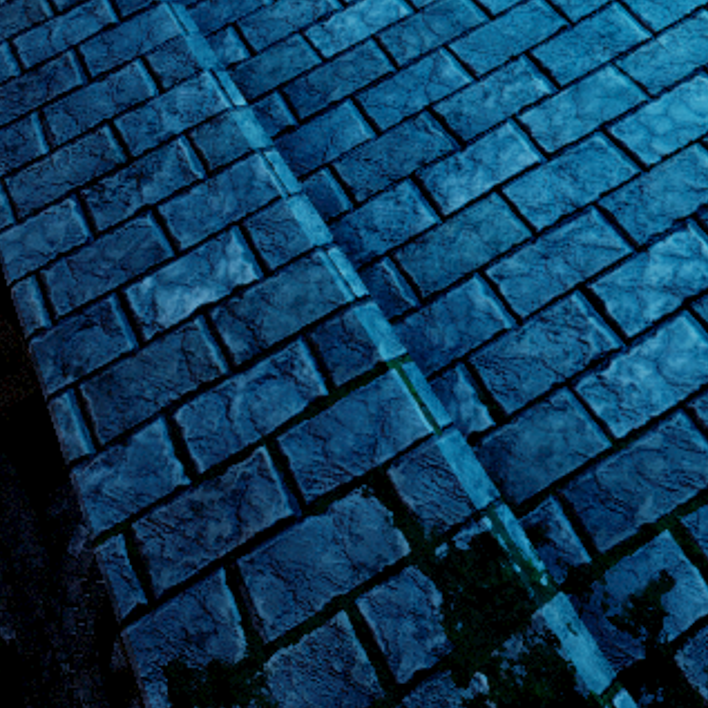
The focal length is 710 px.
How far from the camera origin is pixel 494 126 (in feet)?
7.17

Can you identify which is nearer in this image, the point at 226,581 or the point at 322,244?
the point at 226,581

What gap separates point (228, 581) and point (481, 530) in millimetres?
536

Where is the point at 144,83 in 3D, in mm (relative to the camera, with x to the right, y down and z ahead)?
(-654, -842, 2099)

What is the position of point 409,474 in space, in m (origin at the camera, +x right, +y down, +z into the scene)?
(0.12, 0.24, 1.60)

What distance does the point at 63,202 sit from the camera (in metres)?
1.99

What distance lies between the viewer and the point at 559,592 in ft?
4.99

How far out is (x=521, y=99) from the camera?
86.6 inches

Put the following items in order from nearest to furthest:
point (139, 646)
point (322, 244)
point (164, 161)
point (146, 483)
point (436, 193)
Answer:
point (139, 646), point (146, 483), point (322, 244), point (164, 161), point (436, 193)

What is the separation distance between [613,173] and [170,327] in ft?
4.40

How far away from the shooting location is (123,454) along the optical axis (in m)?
1.72

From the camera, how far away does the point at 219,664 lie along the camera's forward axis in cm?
155

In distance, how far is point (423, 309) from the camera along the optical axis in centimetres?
203

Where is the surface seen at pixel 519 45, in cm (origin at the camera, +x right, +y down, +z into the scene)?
(56, -104, 227)

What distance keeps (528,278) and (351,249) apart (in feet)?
1.71

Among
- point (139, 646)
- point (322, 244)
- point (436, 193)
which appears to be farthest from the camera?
point (436, 193)

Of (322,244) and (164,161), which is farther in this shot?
(164,161)

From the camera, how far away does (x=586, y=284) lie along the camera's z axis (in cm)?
197

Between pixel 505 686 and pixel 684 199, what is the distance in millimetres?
1356

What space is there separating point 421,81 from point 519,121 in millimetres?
366

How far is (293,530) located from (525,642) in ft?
1.65

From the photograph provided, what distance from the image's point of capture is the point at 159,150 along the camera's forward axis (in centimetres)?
200

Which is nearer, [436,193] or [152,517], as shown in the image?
[152,517]
